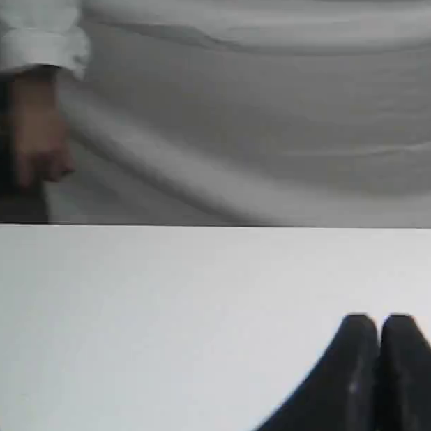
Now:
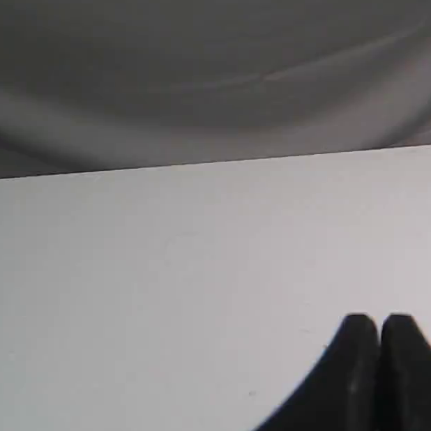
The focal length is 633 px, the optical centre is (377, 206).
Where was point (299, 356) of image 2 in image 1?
hidden
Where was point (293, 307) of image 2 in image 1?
hidden
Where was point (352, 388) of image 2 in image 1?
on the gripper
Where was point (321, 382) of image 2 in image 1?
on the gripper
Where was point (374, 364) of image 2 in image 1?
on the gripper
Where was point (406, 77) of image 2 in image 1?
out of view
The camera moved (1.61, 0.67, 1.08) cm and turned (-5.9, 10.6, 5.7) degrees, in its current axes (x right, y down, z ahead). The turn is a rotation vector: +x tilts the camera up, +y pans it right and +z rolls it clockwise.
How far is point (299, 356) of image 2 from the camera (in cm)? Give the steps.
Same point in image 1: hidden, so can't triangulate
Estimated depth ≈ 41.2 cm
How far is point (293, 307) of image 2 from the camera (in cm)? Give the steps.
Same point in image 1: hidden, so can't triangulate
Estimated depth ≈ 45.8 cm
